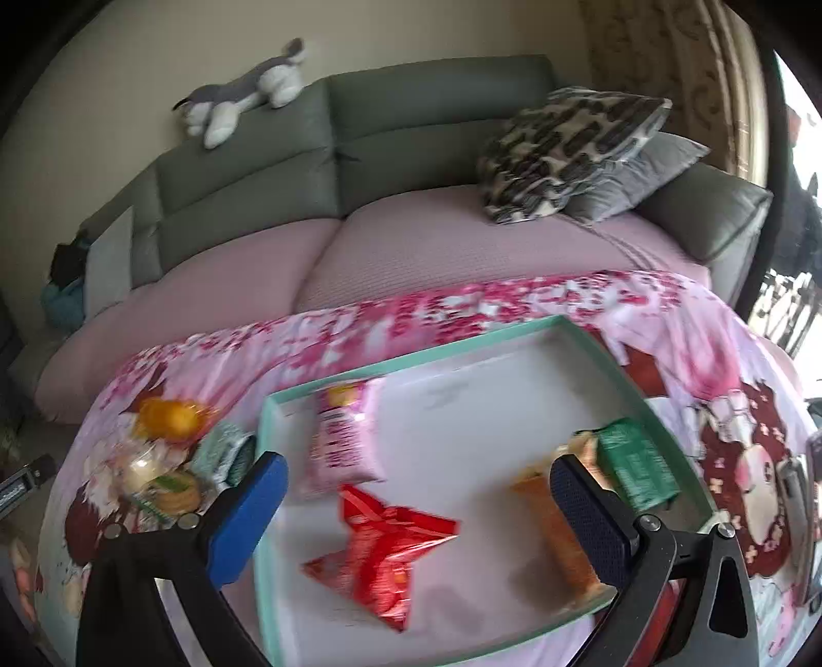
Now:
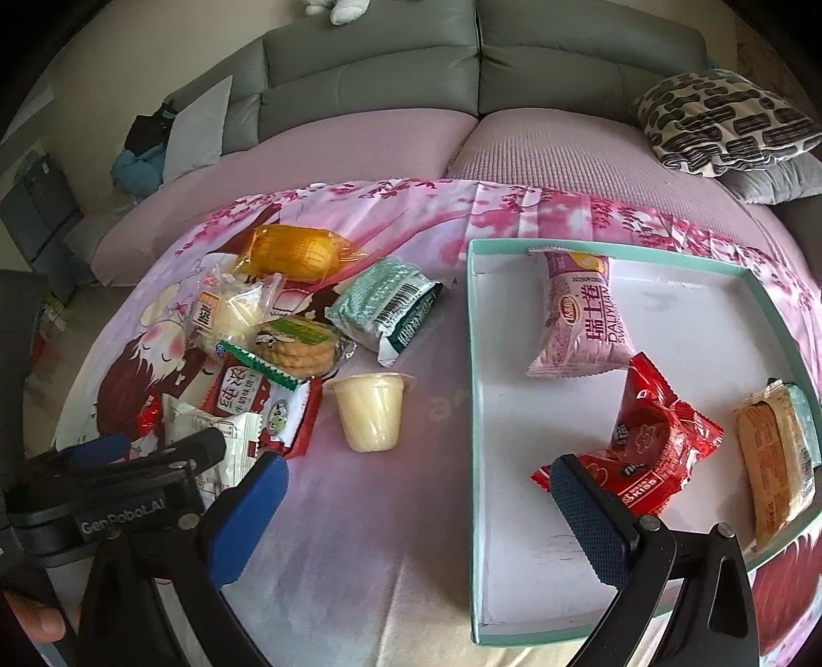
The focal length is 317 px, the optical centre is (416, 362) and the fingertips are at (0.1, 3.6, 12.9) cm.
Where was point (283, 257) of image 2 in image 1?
[161, 424]
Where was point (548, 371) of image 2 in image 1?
[314, 494]
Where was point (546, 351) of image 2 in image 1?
[303, 481]
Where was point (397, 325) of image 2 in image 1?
[228, 472]
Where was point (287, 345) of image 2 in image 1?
[164, 495]
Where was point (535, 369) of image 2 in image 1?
[303, 495]
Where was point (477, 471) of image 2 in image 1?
[264, 576]
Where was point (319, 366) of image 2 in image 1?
[188, 505]
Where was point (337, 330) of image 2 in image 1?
[198, 478]
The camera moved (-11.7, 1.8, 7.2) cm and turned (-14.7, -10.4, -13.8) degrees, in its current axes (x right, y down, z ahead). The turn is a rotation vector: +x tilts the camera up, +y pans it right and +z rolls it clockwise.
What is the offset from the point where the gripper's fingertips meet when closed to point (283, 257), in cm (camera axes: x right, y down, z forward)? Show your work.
In image 1: (161, 424)
Lens distortion: too large to triangulate
Depth ≈ 22.6 cm
Right of the camera ≈ -10.6 cm
Down from the camera ≈ -8.4 cm
Offset = (right, down, depth) − fingertips = (-10.6, -8.4, 22.6) − (0.1, 3.6, 12.9) = (-10.7, -12.0, 9.7) cm
Would closing now pinch that exact spot? no
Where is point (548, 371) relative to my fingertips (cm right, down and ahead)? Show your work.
In image 1: (314, 494)
Lens distortion: too large to triangulate
Depth ≈ 15.5 cm
Right of the camera ≈ 6.9 cm
Down from the camera ≈ 0.5 cm
Offset = (right, down, depth) − fingertips = (6.9, 0.5, 15.5) − (0.1, 3.6, 12.9) = (6.8, -3.1, 2.6) cm
Would closing now pinch that exact spot? no
